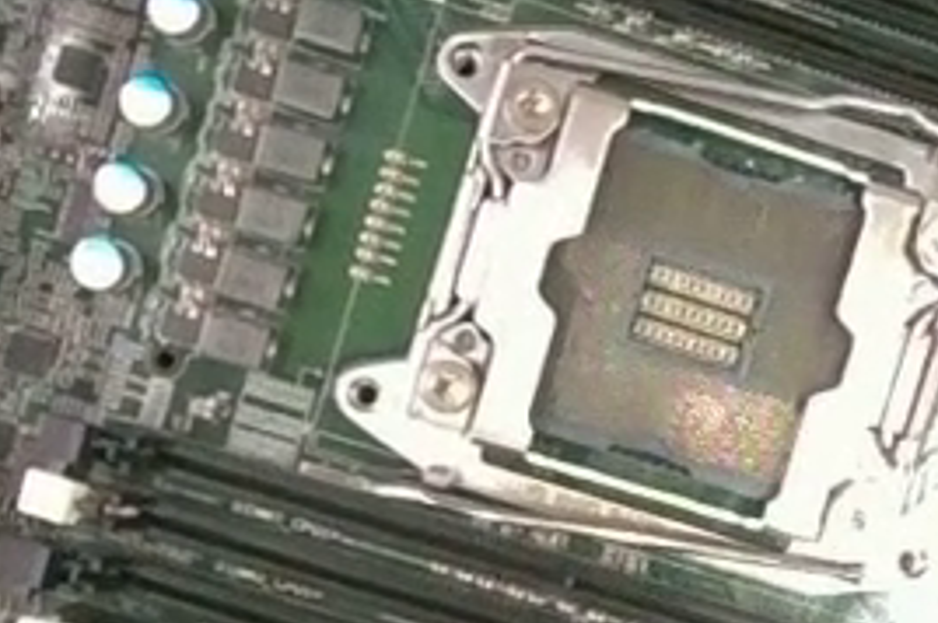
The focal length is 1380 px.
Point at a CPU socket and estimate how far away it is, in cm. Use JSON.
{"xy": [705, 278], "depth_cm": 22.6}
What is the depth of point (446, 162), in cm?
22.5
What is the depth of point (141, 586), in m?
0.221
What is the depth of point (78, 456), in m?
0.207
